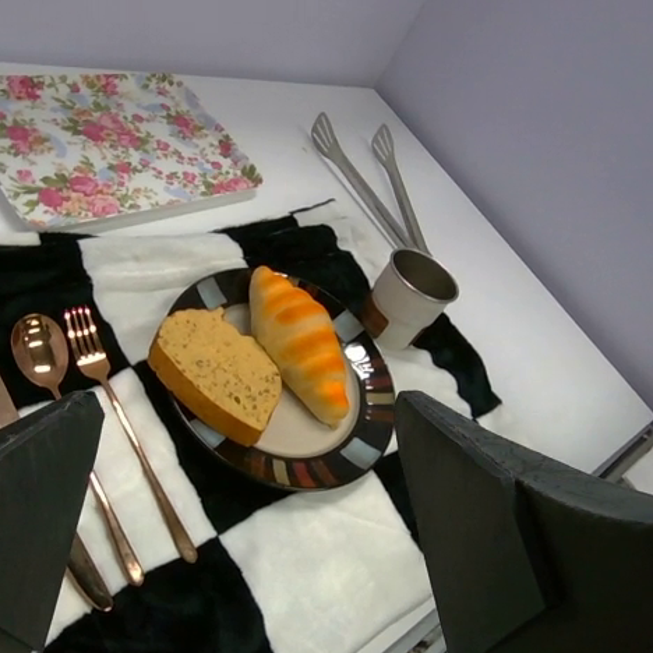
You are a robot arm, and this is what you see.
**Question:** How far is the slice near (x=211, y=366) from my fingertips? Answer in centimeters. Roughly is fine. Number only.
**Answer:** 28

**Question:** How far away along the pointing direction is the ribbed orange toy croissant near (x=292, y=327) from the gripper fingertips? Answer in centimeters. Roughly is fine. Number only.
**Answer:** 22

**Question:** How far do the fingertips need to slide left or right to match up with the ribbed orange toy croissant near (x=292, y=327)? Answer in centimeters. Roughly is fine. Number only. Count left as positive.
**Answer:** -3

